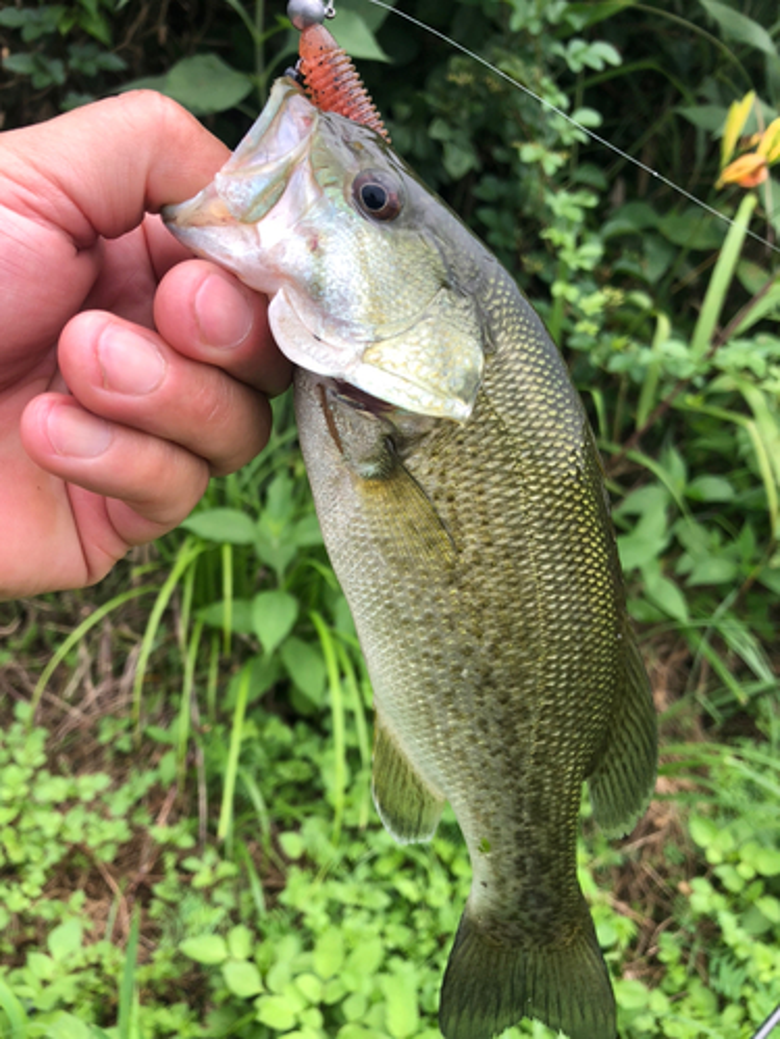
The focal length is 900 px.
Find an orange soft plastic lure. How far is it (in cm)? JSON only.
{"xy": [335, 80], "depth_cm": 20.6}
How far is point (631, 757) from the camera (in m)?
0.256
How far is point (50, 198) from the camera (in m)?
0.226
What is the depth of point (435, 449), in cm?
22.2
